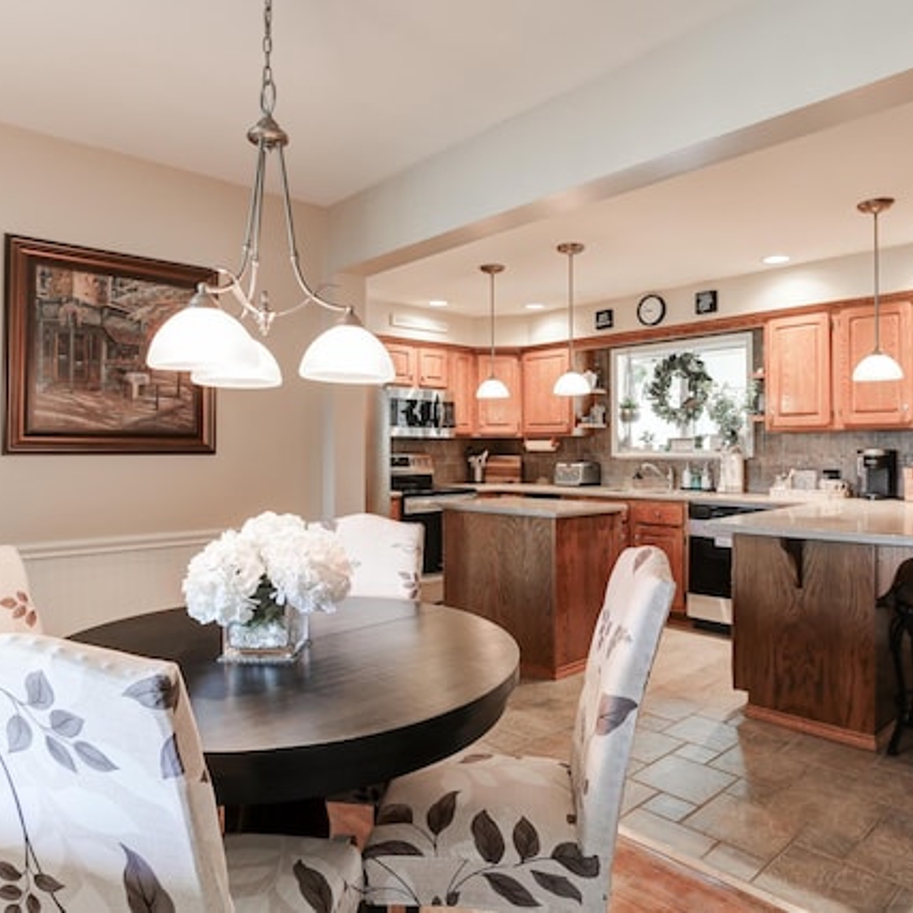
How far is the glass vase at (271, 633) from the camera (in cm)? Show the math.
Edge pixels: (222, 636), (308, 634)
Real size ~ 19.4 cm
Apparent size = sqrt((308 - 222)**2 + (636 - 634)**2) = 86 px
Focal length ~ 690 px
Depth = focal length * real size / apparent size = 690 * 19.4 / 86 = 155.7 cm
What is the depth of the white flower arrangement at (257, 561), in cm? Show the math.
Edge pixels: (181, 584), (350, 557)
Real size ~ 37.0 cm
Apparent size = sqrt((350 - 181)**2 + (584 - 557)**2) = 171 px
Depth = focal length * real size / apparent size = 690 * 37.0 / 171 = 149.3 cm
